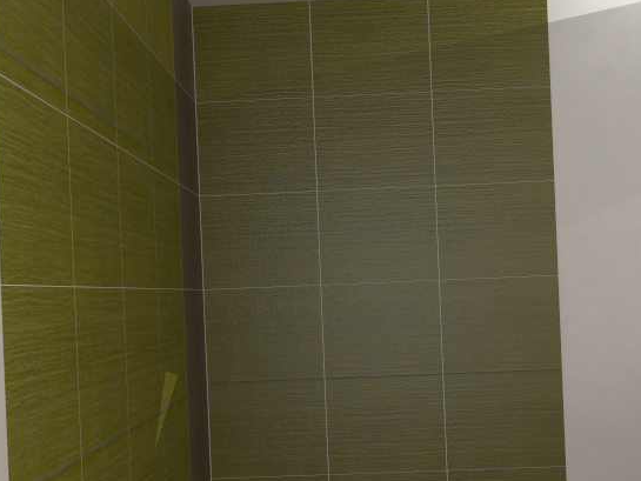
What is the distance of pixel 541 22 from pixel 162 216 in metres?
1.97

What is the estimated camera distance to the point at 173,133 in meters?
4.05

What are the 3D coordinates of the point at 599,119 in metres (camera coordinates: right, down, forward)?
(1.22, -0.53, 4.60)

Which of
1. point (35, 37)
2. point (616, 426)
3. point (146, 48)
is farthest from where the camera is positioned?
point (616, 426)

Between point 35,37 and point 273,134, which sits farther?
point 273,134

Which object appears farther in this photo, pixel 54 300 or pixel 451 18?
pixel 451 18

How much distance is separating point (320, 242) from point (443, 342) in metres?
0.70

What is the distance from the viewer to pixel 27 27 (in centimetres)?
227

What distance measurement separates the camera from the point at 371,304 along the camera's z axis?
4.59 m

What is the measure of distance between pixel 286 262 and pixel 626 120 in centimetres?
161

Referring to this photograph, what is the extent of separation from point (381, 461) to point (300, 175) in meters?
1.31

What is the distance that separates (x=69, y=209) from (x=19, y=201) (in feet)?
1.24

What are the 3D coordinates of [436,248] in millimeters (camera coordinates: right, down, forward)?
(512, 37, 4588)

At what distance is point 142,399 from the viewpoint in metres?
3.24

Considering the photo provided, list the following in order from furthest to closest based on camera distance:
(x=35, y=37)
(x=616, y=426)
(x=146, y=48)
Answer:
1. (x=616, y=426)
2. (x=146, y=48)
3. (x=35, y=37)

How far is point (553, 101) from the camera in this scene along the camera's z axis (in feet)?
15.1

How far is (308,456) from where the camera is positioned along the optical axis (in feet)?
15.0

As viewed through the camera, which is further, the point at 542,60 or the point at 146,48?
the point at 542,60

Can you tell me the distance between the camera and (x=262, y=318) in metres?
4.60

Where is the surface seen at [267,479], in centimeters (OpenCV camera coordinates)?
(-23, 106, 456)

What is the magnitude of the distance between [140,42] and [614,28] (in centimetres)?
221

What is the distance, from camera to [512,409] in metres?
4.54

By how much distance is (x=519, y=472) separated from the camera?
14.8 feet
